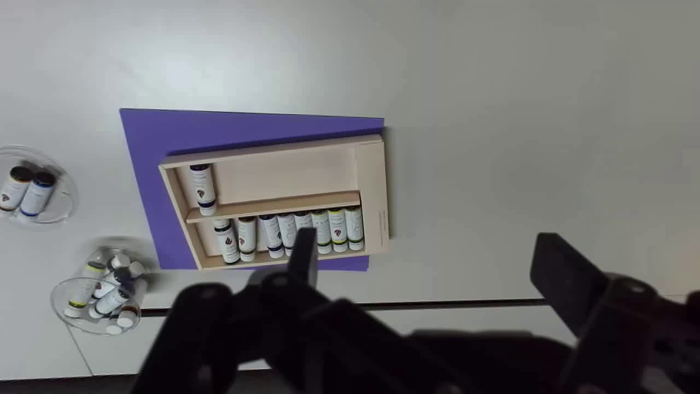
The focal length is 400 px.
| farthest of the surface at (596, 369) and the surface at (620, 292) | surface at (620, 292) |
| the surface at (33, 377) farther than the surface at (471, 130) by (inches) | 8.0 |
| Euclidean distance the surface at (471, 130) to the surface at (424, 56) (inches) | 4.8 |
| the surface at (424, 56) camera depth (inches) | 19.1 |
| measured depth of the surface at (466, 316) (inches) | 29.0 |
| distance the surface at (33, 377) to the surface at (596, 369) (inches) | 38.2 |
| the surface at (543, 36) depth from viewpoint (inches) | 19.0 |
